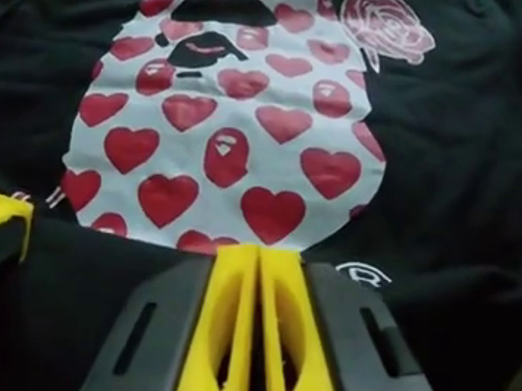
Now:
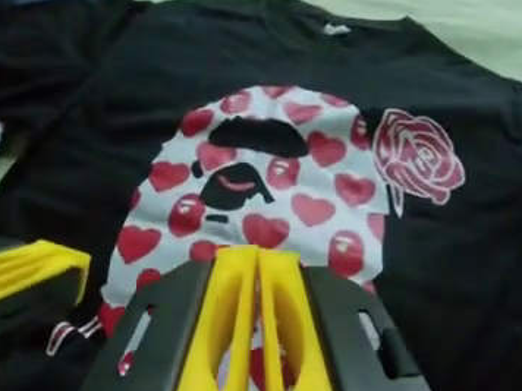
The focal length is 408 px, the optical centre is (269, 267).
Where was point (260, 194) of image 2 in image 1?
[232, 54]
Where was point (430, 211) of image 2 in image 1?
[407, 69]
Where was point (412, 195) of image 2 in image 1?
[387, 56]
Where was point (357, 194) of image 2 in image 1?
[331, 55]
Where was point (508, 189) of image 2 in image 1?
[479, 52]
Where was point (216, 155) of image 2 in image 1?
[181, 28]
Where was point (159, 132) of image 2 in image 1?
[117, 16]
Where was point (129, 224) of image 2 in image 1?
[92, 93]
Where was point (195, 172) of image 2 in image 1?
[160, 42]
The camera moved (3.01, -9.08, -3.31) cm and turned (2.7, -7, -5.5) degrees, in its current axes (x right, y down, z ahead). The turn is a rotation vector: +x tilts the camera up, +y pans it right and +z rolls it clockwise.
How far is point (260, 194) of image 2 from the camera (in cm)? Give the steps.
Same point in image 1: (232, 54)
Lens distortion: too large to triangulate
Depth ~ 33.3 cm
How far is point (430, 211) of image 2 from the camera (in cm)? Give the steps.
Same point in image 1: (407, 69)
Lens distortion: too large to triangulate
Depth ~ 33.4 cm
